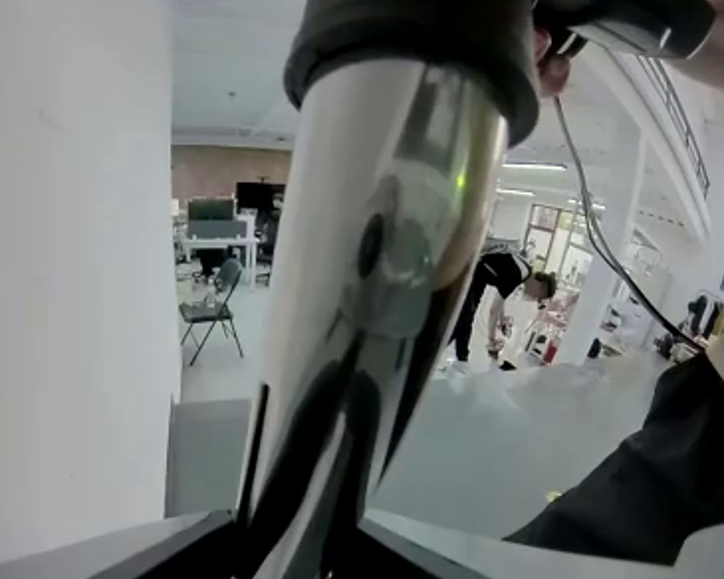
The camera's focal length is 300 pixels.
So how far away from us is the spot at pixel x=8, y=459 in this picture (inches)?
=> I'd say 4.2 in.
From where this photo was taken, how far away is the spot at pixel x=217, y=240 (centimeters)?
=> About 357.4 cm.
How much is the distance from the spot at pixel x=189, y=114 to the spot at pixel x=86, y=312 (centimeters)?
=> Around 516.7 cm.
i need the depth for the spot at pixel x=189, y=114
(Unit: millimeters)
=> Estimated at 4060 mm.
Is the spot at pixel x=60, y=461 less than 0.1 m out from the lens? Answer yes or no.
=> No
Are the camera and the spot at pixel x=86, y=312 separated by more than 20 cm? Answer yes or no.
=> Yes
